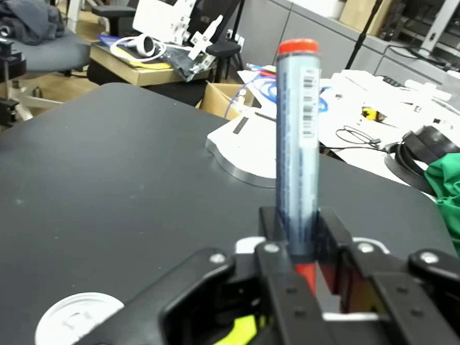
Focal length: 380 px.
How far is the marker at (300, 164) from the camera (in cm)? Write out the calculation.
Physical size ≈ 1.8 cm
Opposite edges: (276, 164), (318, 165)
Size in the image = √((318 − 276)² + (165 − 164)²) = 42 px
Distance = focal length × physical size ÷ size in the image = 380 × 1.8 ÷ 42 = 16.3 cm
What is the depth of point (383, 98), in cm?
115.8
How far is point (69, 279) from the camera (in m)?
0.372
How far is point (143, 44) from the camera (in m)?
1.653
